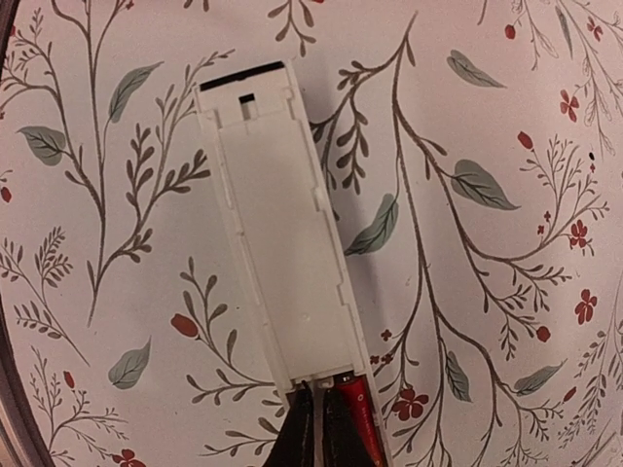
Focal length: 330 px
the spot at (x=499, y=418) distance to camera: 11.8 centimetres.
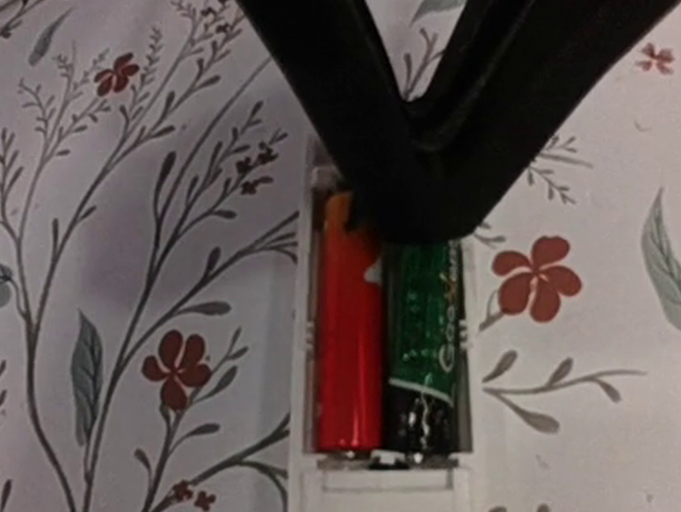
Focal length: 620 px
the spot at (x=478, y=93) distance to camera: 7.6 centimetres.
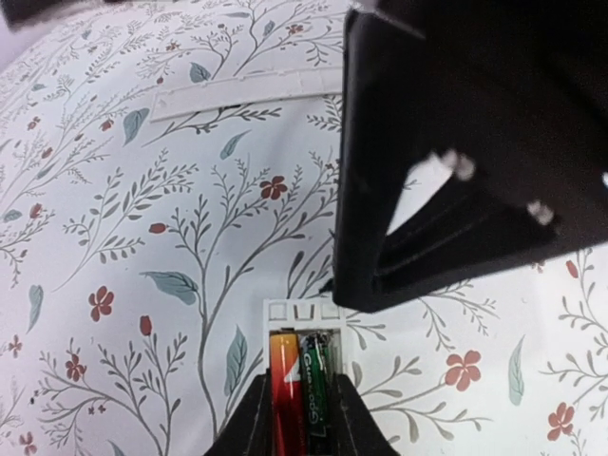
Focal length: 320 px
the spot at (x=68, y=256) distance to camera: 14.7 centimetres.
